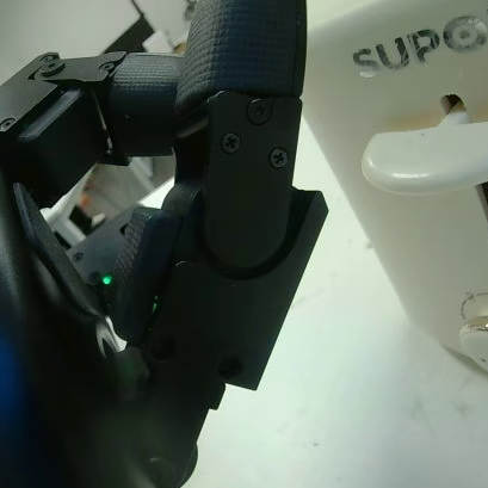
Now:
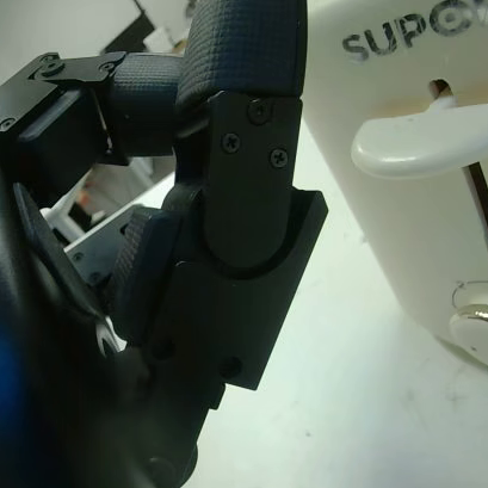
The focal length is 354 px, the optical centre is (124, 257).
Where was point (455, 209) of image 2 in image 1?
[465, 221]
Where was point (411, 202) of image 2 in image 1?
[420, 213]
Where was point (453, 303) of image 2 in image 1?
[463, 314]
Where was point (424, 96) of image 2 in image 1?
[436, 110]
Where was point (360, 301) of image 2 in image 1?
[366, 308]
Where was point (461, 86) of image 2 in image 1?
[474, 102]
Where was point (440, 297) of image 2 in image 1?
[449, 307]
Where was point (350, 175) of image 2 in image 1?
[358, 186]
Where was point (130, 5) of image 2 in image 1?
[129, 8]
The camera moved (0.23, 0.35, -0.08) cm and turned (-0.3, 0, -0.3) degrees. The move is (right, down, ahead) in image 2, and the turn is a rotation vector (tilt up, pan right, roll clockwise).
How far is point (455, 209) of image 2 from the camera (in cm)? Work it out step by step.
Match in image 1: (465, 221)
Lens distortion: too large to triangulate
Depth ≈ 9.7 cm
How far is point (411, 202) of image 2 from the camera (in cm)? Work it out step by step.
Match in image 1: (420, 213)
Lens distortion: small
Without the rotation = (420, 213) rotated by (0.3, 0, 0.3) degrees = (420, 213)
Parallax in y = 213 − 202 = 11 px
Pixels from centre = 213 − 257 = -44 px
Depth = (focal length × move down − pixels from centre × move ahead) / parallax = (354 × 0.35 − (-44) × (-0.08)) / 11 = (123.9 − 3.52) / 11 = 120.38 / 11 = 10.9 cm
